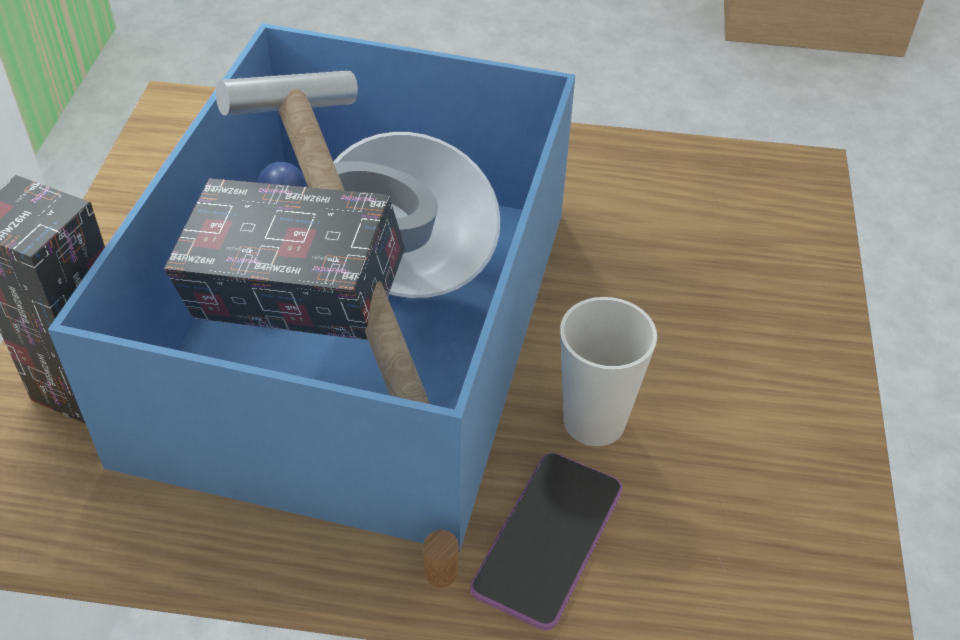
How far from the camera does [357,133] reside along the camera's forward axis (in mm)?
1101

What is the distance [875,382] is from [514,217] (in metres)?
0.377

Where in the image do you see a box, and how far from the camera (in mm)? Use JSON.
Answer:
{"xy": [286, 256], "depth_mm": 806}

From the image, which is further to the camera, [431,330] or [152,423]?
[431,330]

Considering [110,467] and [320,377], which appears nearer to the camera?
[110,467]

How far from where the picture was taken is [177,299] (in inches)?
37.92

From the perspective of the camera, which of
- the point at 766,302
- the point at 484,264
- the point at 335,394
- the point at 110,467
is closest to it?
the point at 335,394

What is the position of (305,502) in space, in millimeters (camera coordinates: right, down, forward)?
(-136, 142, 861)

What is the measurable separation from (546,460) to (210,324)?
0.335 meters

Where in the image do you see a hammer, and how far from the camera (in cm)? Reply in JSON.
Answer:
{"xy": [324, 176], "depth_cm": 84.4}

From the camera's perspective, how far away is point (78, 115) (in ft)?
8.978

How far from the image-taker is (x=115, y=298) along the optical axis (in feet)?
2.797

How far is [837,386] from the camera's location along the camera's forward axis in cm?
97.7

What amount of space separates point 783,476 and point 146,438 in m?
0.511

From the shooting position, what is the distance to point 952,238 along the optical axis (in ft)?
8.201

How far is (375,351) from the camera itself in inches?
31.90

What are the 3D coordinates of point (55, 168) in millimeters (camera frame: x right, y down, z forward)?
(-996, -356, 2600)

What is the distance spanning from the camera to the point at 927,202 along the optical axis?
258.1 cm

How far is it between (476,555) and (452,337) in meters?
0.223
